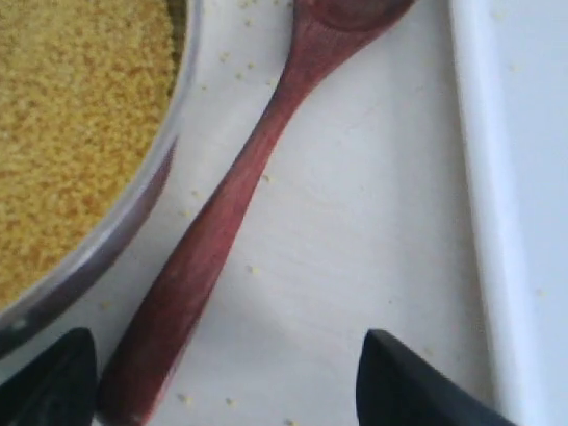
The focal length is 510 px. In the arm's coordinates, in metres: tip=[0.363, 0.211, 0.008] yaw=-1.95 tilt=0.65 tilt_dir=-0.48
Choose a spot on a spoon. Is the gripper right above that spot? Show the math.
Spoon: at (331, 28)
Going straight down, the gripper lands at: (223, 366)
Offset right in the picture: about 0.032 m
Offset up in the picture: about 0.108 m
Picture right, in the arm's axes = (cos(yaw), sin(yaw)) = (cos(-1.95), sin(-1.95)) = (-0.370, -0.929)
Picture up, in the arm's axes = (-sin(yaw), cos(yaw)) = (0.929, -0.370)
Move = offset right * picture right + offset up * picture up = 0.032 * (-0.370, -0.929) + 0.108 * (0.929, -0.370) = (0.088, -0.070) m
Goal = tip + move = (0.363, 0.211) + (0.088, -0.070) = (0.451, 0.141) m
Distance to move = sqrt(0.088^2 + (-0.070)^2) = 0.112 m
Lined up (within 0.02 m)? 0.112 >= 0.02, so no
